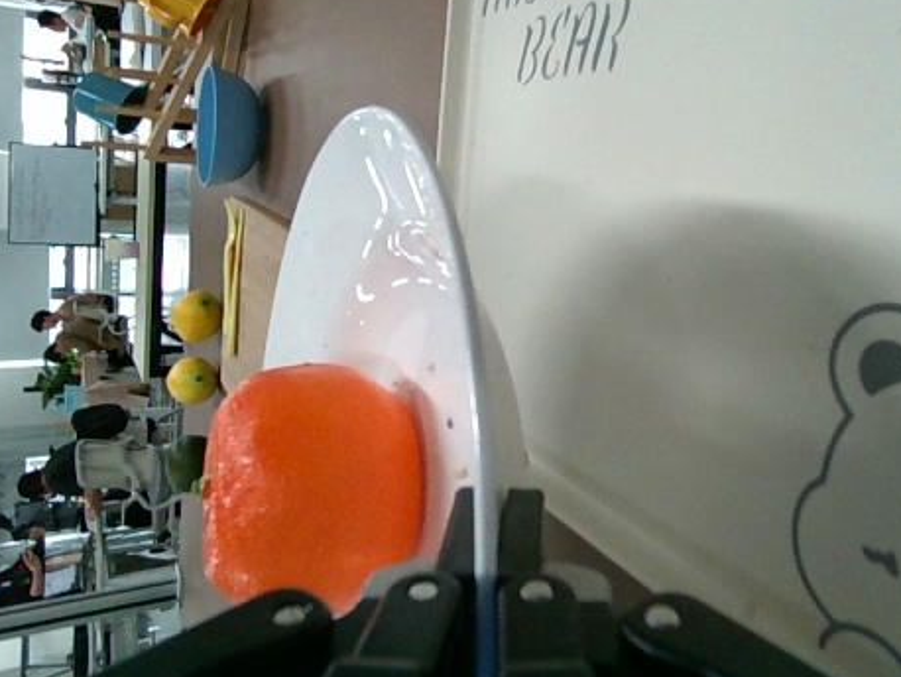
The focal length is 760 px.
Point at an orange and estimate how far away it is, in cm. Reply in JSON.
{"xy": [315, 487], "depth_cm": 20.5}
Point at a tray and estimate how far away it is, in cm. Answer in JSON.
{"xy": [809, 119], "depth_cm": 22.1}
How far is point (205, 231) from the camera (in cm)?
118.5
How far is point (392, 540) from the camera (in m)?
0.210
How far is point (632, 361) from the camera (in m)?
0.286
